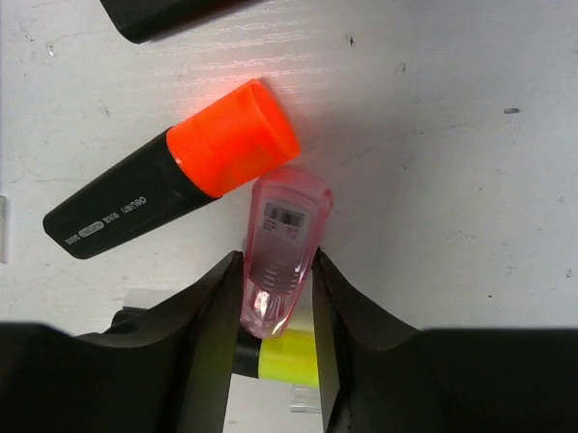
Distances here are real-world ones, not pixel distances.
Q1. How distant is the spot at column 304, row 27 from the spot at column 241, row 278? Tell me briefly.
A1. roughly 82mm

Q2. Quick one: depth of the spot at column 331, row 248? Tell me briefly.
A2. About 149mm from the camera.

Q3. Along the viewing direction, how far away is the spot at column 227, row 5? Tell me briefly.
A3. I'd estimate 97mm.

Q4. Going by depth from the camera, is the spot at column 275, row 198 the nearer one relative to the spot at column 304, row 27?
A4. no

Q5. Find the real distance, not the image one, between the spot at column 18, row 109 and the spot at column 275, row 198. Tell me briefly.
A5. Approximately 94mm.

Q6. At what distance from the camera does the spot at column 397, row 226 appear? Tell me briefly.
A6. The depth is 139mm.

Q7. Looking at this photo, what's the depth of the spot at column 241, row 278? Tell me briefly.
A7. Looks like 132mm.

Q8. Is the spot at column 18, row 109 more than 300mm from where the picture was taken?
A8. no

